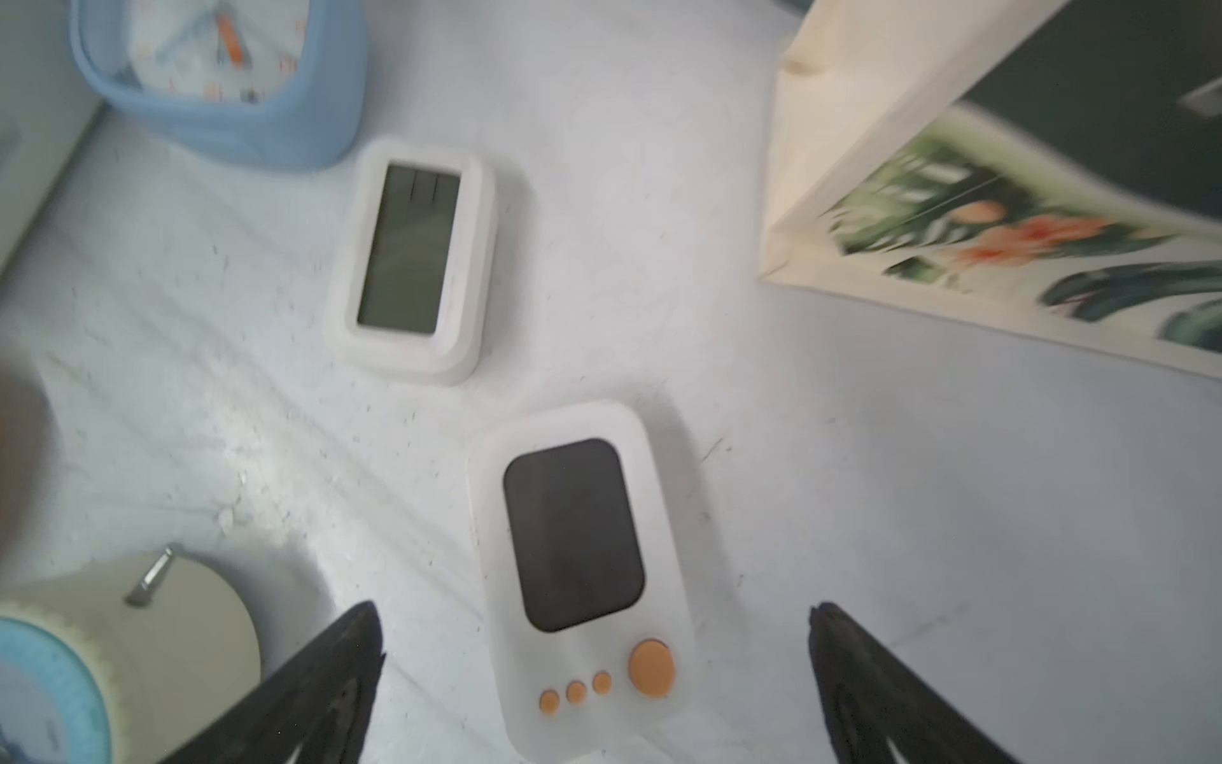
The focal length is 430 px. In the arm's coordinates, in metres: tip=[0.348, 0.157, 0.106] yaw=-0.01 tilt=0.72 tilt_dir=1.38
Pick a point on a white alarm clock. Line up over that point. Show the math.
White alarm clock: at (582, 562)
Going straight down, the gripper lands at: (573, 581)
Error right in the image ≈ 0.003 m
Error up in the image ≈ 0.005 m
Image right, in the arm's axes = (cos(yaw), sin(yaw)) = (cos(-0.01), sin(-0.01)) = (1.000, -0.010)
Image up, in the arm's axes = (-sin(yaw), cos(yaw)) = (0.010, 1.000)
Move = error right · image right + error up · image up = 0.003 · (1.000, -0.010) + 0.005 · (0.010, 1.000) = (0.003, 0.005) m
Goal = tip + move = (0.348, 0.157) + (0.003, 0.005) = (0.351, 0.162) m
Length of the move = √(0.003² + 0.005²) = 0.006 m
Lined up before the move (within 0.02 m)? 0.006 < 0.02, so yes
